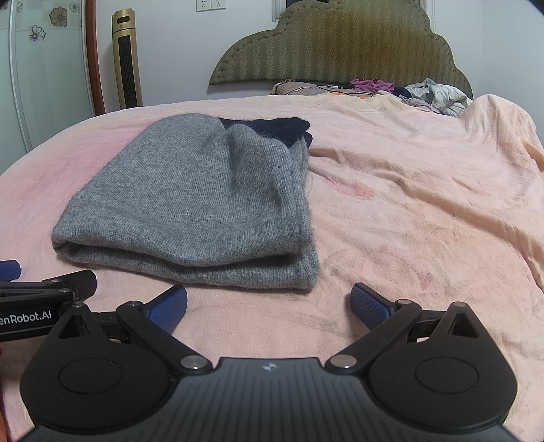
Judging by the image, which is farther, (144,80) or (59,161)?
(144,80)

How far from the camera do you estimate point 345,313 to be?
121mm

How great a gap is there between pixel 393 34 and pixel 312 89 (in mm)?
955

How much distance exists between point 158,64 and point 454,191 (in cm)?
163.0

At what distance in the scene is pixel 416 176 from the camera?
8.86 inches

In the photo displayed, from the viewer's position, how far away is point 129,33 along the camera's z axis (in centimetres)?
88.1

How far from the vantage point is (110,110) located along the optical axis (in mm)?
1307

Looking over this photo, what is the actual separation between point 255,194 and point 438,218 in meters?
0.15

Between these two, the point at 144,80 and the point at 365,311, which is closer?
the point at 365,311

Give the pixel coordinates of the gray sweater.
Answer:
[190,201]

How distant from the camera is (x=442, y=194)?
0.20 metres

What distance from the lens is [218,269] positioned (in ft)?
0.42

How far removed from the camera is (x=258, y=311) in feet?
0.40

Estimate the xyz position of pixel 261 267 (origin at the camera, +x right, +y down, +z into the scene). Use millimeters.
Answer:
(-5, 20, 128)

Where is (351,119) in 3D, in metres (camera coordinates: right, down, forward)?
(0.172, -0.235, 0.495)

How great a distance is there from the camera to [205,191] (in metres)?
0.18

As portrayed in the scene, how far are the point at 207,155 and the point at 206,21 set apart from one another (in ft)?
4.97

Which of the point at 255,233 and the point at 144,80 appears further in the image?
the point at 144,80
